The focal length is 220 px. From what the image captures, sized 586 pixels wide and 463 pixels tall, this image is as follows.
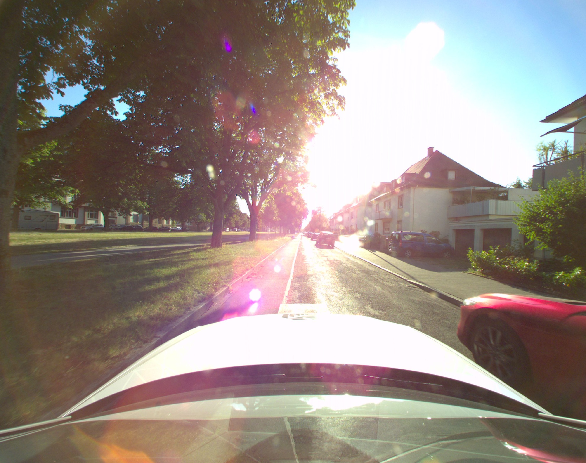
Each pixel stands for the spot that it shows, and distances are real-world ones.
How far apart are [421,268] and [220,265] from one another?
922 cm

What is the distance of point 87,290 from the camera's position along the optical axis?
443 cm

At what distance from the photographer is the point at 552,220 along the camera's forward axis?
6.51 m

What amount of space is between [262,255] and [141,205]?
102 feet

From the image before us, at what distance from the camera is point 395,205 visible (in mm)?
27872

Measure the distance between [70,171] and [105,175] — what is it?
100 centimetres

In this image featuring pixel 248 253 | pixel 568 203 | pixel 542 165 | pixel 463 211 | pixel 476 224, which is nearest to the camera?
pixel 568 203

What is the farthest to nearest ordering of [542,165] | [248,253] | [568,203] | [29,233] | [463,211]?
[29,233], [463,211], [248,253], [542,165], [568,203]

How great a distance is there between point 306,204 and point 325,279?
66.6 m

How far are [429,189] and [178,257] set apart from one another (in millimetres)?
25009

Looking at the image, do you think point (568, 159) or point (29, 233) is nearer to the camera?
point (568, 159)

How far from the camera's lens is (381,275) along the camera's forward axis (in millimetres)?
9006

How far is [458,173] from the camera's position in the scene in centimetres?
2503

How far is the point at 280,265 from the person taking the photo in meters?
10.6

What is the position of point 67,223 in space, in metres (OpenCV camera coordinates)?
(-42.30, -1.14, 40.31)

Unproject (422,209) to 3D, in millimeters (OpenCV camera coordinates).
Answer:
(13784, -2252, 24024)

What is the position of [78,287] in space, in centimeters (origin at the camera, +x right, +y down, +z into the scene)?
(-452, 116, 452)

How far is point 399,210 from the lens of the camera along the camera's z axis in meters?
26.7

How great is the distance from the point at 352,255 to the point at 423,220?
1201 cm

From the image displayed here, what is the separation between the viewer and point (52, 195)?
997 inches

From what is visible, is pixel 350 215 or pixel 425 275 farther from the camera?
pixel 350 215

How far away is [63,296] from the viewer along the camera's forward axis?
13.2ft

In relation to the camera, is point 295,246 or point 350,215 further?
point 350,215
